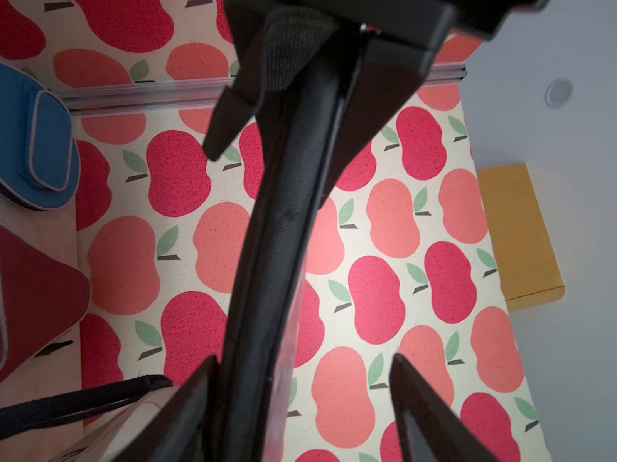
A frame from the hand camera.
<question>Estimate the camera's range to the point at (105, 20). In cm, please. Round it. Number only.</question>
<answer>42</answer>
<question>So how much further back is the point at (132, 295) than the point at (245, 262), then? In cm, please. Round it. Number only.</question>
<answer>46</answer>
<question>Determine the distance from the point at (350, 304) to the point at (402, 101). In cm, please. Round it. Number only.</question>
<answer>56</answer>
